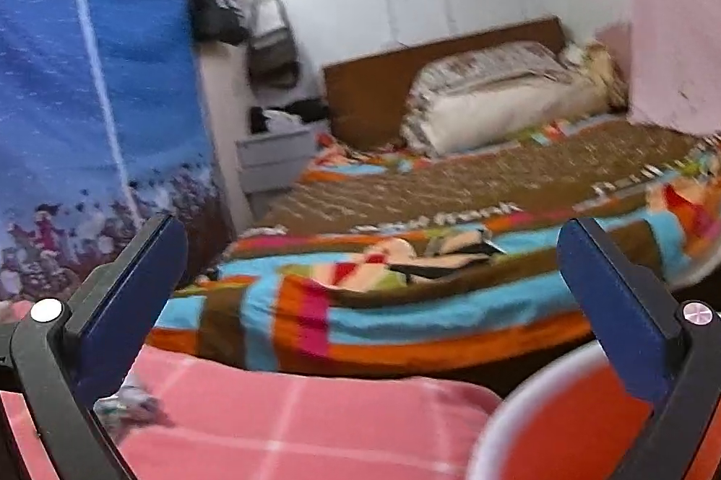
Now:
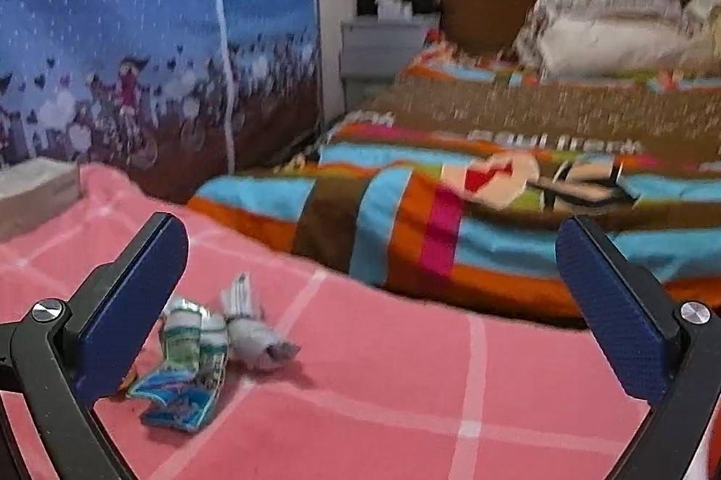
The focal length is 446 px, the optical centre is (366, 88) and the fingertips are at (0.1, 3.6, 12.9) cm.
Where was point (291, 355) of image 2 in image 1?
[159, 407]
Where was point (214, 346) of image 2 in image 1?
[110, 407]
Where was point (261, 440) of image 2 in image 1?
[142, 460]
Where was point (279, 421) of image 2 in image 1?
[153, 447]
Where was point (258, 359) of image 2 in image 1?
[138, 412]
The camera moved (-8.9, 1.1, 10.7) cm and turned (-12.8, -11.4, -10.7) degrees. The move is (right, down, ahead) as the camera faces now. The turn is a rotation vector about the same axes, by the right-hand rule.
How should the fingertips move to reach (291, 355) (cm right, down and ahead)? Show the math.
Same point in image 1: (159, 407)
Lens distortion: too large to triangulate
Estimated depth ~ 19.1 cm
Right of the camera ~ -3.7 cm
Down from the camera ~ 13.3 cm
From the fingertips = (right, down, depth) - fingertips = (-3.7, 13.3, 19.1) - (0.1, 3.6, 12.9) = (-3.8, 9.7, 6.2) cm
Between the fingers? no
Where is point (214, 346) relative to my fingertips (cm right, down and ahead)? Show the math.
Same point in image 1: (110, 407)
Lens distortion: too large to triangulate
Estimated depth ~ 17.7 cm
Right of the camera ~ -7.2 cm
Down from the camera ~ 12.3 cm
From the fingertips = (right, down, depth) - fingertips = (-7.2, 12.3, 17.7) - (0.1, 3.6, 12.9) = (-7.3, 8.7, 4.8) cm
Between the fingers? no
